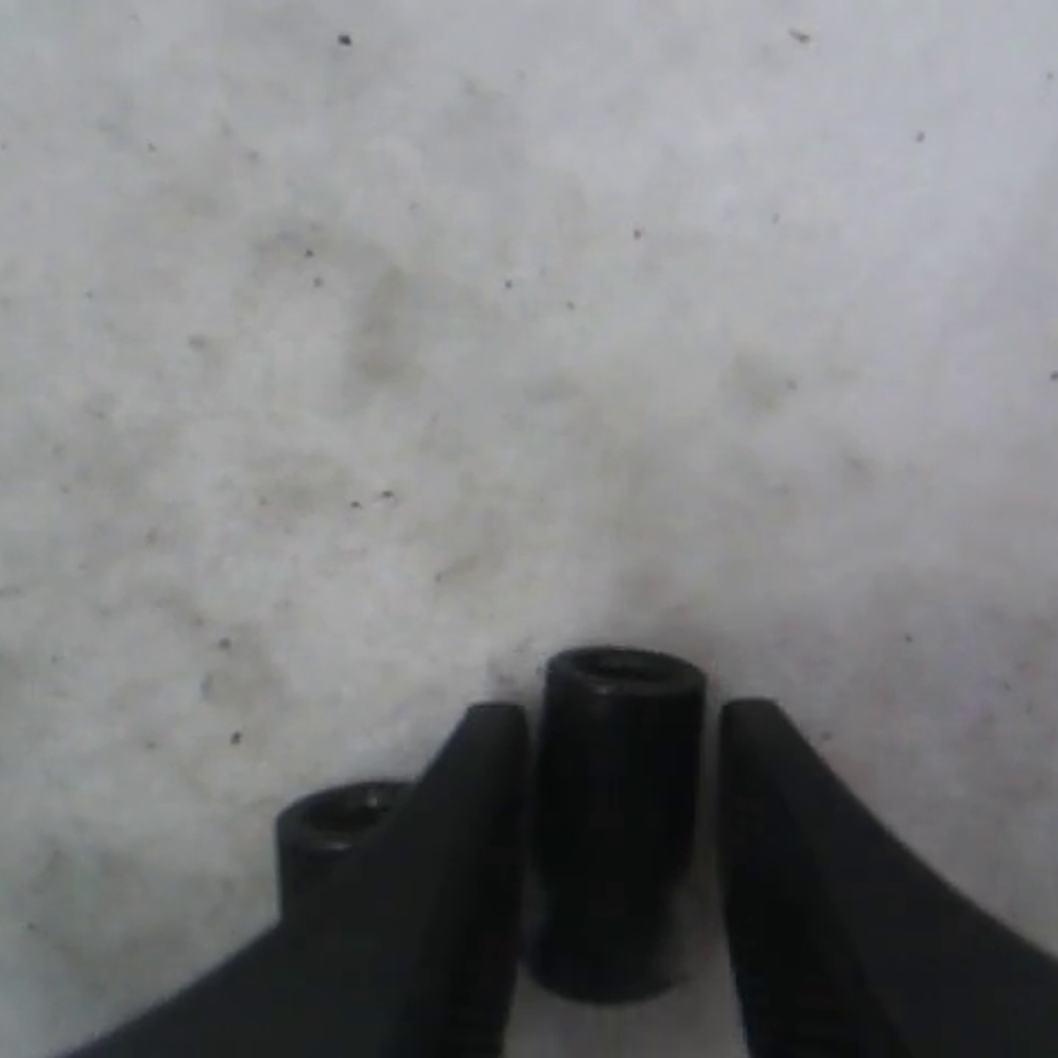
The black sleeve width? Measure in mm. approx. 17 millimeters
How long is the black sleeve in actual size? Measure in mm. approx. 36 millimeters
